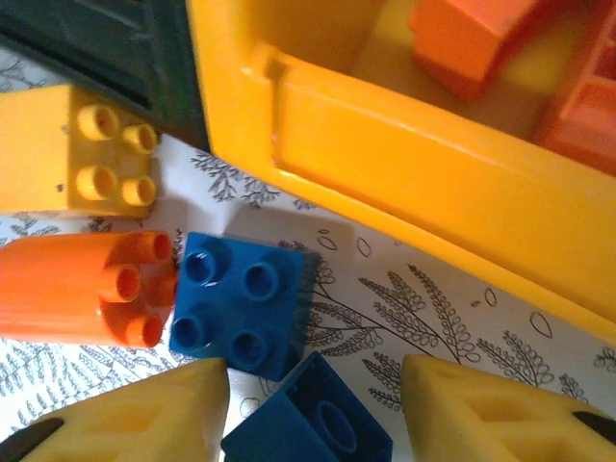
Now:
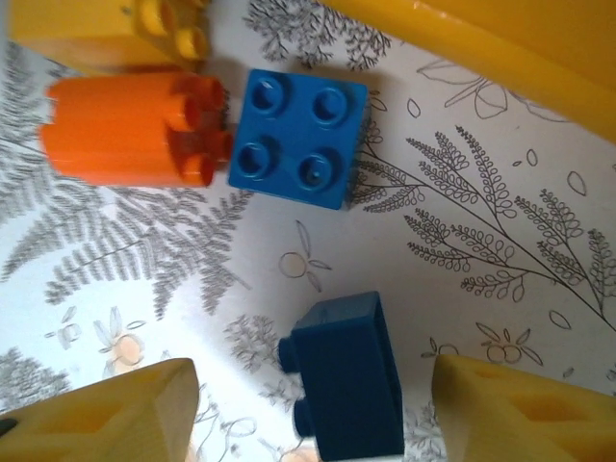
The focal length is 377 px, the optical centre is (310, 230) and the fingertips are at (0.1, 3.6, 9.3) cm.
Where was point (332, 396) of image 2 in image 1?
out of view
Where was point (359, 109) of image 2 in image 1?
[297, 276]
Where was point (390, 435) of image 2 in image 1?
out of view
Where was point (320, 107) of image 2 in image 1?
[252, 281]
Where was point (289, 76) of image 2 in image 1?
[225, 242]
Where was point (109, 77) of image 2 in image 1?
[51, 240]
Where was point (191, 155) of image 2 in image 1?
[132, 318]
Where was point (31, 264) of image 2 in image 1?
out of view
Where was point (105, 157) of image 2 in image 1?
[41, 320]
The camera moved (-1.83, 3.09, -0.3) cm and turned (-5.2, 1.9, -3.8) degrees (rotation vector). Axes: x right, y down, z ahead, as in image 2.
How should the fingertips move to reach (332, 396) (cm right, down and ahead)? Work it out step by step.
In image 1: out of view, so can't triangulate
Depth ≈ 8.3 cm
Right of the camera = (x − centre x) × depth ÷ focal length = (332 − 310) × 8.3 ÷ 377 = 0.5 cm
Down from the camera = (y − centre y) × depth ÷ focal length = (396 − 230) × 8.3 ÷ 377 = 3.7 cm
From the fingertips = (right, down, depth) − fingertips = (0.5, 3.7, 8.3) − (0.1, 3.6, 9.3) = (0.4, 0.1, -1.0) cm
Between the fingers? yes
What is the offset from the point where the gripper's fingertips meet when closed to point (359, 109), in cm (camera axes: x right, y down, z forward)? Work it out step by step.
In image 1: (297, 276)
Lens distortion: small
With the camera's turn undone = (297, 276) rotated by (5.2, -1.9, 3.8) degrees = (283, 240)
Shift in y = 240 − 109 = 131 px
Pixels from centre = 240 − 230 = 10 px
Depth = (focal length × move down − pixels from centre × move ahead) ÷ shift = (377 × 3.09 − 10 × (-0.3)) ÷ 131 = (1164.93 − (-3)) ÷ 131 = 1167.93 ÷ 131 = 8.9 cm
Right of the camera = (x − centre x) × depth ÷ focal length = (359 − 310) × 8.9 ÷ 377 = 1.2 cm
Down from the camera = (y − centre y) × depth ÷ focal length = (109 − 230) × 8.9 ÷ 377 = -2.9 cm
From the fingertips = (right, down, depth) − fingertips = (1.2, -2.9, 8.9) − (0.1, 3.6, 9.3) = (1.1, -6.5, -0.4) cm
Between the fingers? no
